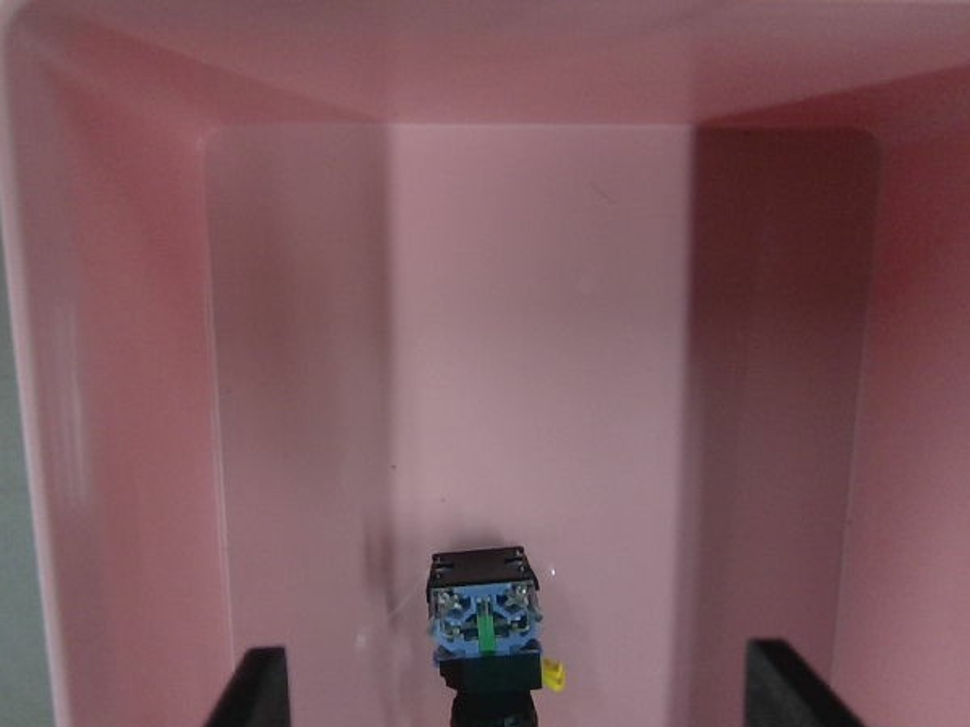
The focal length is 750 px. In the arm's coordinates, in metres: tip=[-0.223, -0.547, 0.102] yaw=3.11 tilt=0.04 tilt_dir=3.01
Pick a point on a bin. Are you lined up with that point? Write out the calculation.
Bin: at (112, 406)
Where the gripper would land: (481, 529)
Error right in the picture ~ -0.092 m
Error up in the picture ~ 0.054 m
Picture right, in the arm's axes = (cos(yaw), sin(yaw)) = (cos(3.11), sin(3.11)) = (-1.000, 0.032)
Picture up, in the arm's axes = (-sin(yaw), cos(yaw)) = (-0.032, -1.000)
Move = error right * picture right + error up * picture up = -0.092 * (-1.000, 0.032) + 0.054 * (-0.032, -1.000) = (0.090, -0.057) m
New position = tip + move = (-0.223, -0.547) + (0.090, -0.057) = (-0.133, -0.604) m
Length of the move = sqrt(0.090**2 + (-0.057)**2) = 0.107 m
Lined up (within 0.02 m)? 0.107 >= 0.02, so no
